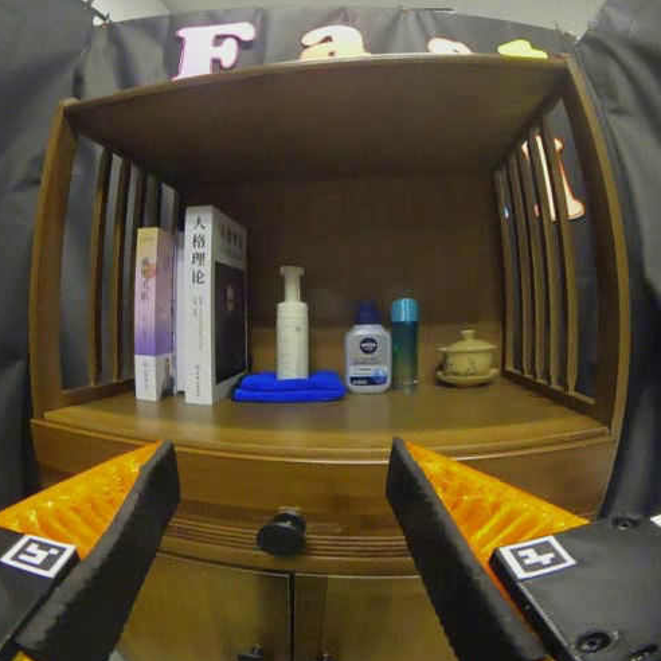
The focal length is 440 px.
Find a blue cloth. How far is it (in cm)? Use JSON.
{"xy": [323, 386], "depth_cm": 51.4}
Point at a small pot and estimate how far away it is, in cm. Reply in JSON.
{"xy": [473, 352], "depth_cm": 54.3}
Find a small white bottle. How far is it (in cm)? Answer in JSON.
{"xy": [366, 339], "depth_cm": 55.9}
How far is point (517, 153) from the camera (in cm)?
53.9
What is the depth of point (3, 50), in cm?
93.8
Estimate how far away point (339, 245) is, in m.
0.70
